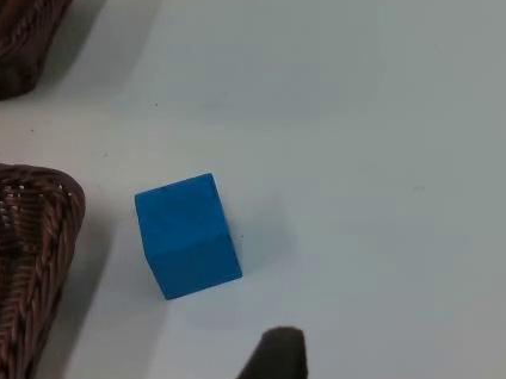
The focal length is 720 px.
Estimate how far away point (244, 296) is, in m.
0.443
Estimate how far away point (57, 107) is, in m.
0.564
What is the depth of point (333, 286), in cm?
44.3
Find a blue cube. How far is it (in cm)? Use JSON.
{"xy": [191, 259], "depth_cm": 42.3}
